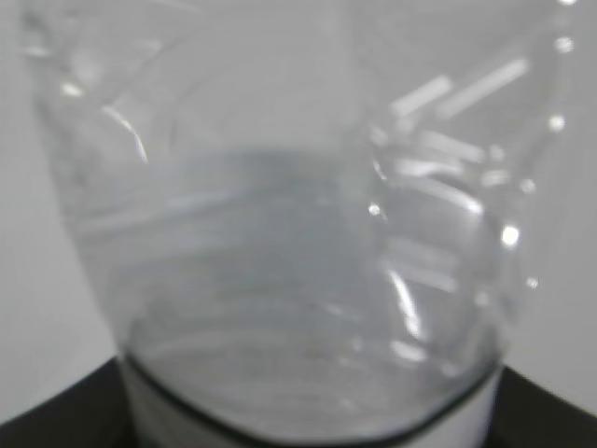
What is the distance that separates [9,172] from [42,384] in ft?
0.433

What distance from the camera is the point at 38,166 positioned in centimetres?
29.7

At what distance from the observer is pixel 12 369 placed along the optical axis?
26.6 cm

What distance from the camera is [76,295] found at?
1.057ft

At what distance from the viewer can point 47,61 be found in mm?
296

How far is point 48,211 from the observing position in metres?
0.300

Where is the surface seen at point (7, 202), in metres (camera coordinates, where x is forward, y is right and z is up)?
(0.274, -0.174, 0.003)

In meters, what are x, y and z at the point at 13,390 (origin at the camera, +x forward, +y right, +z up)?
(0.265, -0.165, -0.105)

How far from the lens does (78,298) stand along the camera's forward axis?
32.4 cm

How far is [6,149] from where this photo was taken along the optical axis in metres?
0.280

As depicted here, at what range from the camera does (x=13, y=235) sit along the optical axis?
0.905ft

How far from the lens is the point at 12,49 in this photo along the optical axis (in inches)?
11.39

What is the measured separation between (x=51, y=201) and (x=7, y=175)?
0.105ft

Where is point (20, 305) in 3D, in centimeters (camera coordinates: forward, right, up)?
(27.8, -16.9, -5.9)
